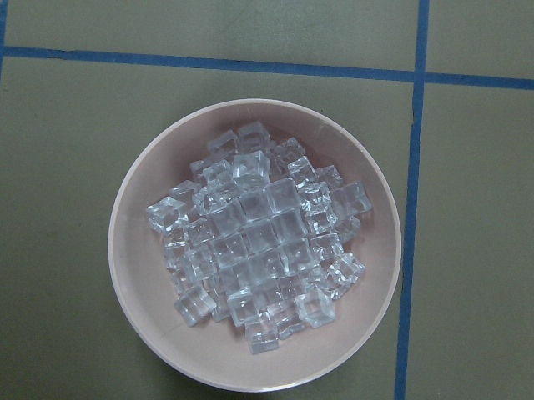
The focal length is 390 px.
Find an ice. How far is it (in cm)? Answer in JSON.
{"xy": [195, 303], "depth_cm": 31.6}
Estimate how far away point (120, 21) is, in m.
0.37
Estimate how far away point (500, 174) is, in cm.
36.1
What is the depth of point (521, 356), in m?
0.36
